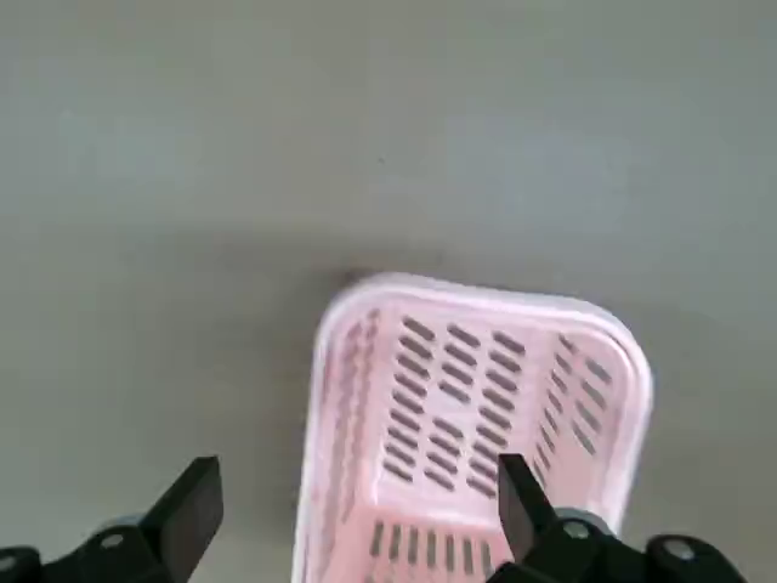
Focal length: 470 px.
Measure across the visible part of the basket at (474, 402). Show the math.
Physical span ≈ 20.1 cm
Opposite edges: (307, 424), (637, 458)
Span in the image = √((637 - 307)² + (458 - 424)²) = 332 px
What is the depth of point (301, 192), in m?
0.426
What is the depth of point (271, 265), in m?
0.441
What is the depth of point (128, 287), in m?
0.460
